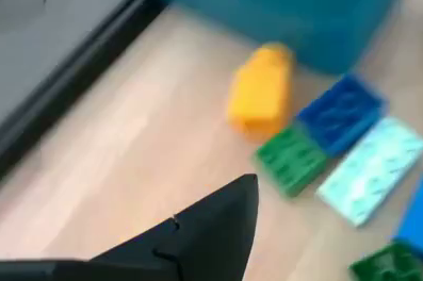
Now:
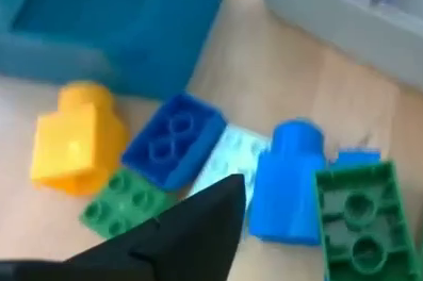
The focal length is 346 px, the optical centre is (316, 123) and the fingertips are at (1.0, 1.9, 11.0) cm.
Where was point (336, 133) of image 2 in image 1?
out of view
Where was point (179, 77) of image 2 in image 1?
[349, 61]
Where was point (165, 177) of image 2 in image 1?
[330, 143]
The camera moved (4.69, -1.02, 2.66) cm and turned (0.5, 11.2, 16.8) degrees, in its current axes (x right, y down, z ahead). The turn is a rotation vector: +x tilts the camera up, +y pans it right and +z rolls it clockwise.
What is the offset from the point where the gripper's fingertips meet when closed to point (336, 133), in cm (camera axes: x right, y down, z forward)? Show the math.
Same point in image 1: out of view, so can't triangulate
Depth by eye ≈ 19.8 cm
Right of the camera = (x - centre x) × depth / focal length = (336 - 316) × 19.8 / 346 = 1.1 cm
Down from the camera = (y - centre y) × depth / focal length = (133 - 123) × 19.8 / 346 = 0.6 cm
Offset = (right, down, depth) - fingertips = (1.1, 0.6, 19.8) - (1.0, 1.9, 11.0) = (0.1, -1.3, 8.8) cm
Would the fingertips close on that exact spot? no
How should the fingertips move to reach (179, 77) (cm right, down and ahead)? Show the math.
Same point in image 1: (349, 61)
Lens distortion: small
Corrected for the turn = (349, 61) rotated by (-0.5, -11.2, -16.8) degrees = (263, 67)
Disparity in x = 263 - 179 = 84 px
Pixels from centre = 263 - 316 = -53 px
Depth = (focal length × move right - pixels from centre × move ahead) / disparity = (346 × 4.69 - (-53) × 2.66) / 84 = (1622.74 - (-140.98)) / 84 = 1763.72 / 84 = 21.0 cm
Right of the camera = (x - centre x) × depth / focal length = (179 - 316) × 21.0 / 346 = -8.3 cm
Down from the camera = (y - centre y) × depth / focal length = (77 - 123) × 21.0 / 346 = -2.8 cm
Offset = (right, down, depth) - fingertips = (-8.3, -2.8, 21.0) - (1.0, 1.9, 11.0) = (-9.3, -4.7, 10.0) cm
Would the fingertips close on that exact spot? no
